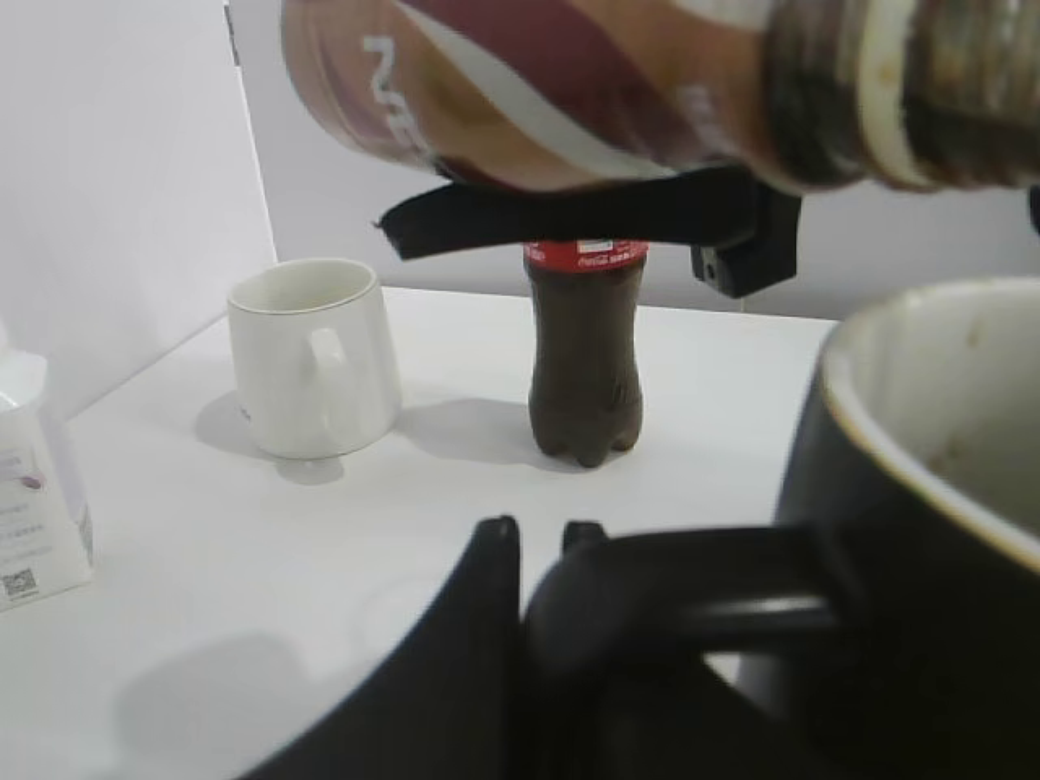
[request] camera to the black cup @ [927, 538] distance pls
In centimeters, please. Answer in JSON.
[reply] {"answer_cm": 6.5}
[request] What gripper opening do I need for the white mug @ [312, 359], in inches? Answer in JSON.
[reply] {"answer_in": 3.4}
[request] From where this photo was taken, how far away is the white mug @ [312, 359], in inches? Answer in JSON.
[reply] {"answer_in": 16.5}
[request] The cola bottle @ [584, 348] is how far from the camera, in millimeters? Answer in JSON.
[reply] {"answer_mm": 405}
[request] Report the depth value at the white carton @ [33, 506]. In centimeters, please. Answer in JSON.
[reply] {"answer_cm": 33.8}
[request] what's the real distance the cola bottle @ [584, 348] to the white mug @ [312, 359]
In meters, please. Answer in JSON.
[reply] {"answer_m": 0.142}
